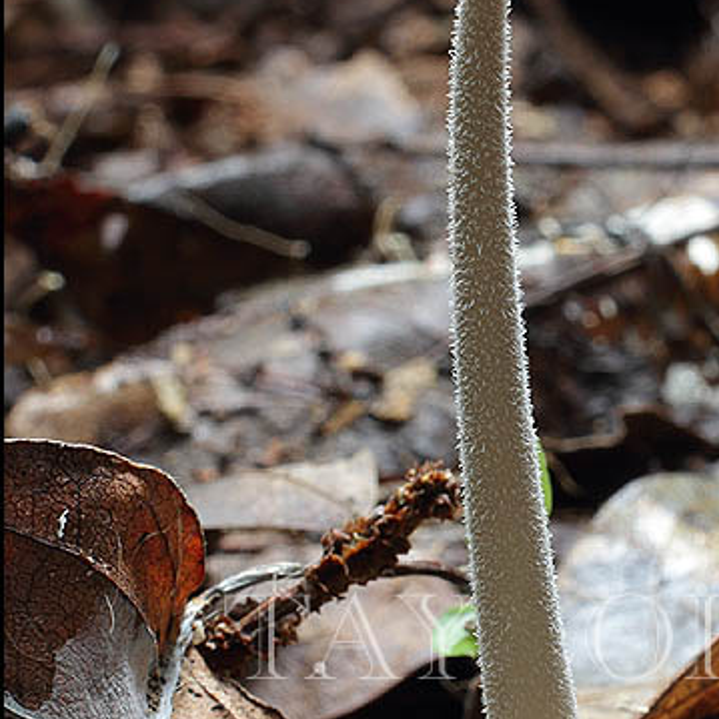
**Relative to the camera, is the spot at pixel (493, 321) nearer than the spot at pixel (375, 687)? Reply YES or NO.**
YES.

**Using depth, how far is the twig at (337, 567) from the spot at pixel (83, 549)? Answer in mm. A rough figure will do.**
16 mm.

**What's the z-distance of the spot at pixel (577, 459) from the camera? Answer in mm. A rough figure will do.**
168 mm.

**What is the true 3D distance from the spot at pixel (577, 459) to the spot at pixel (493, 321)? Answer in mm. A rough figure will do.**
65 mm.

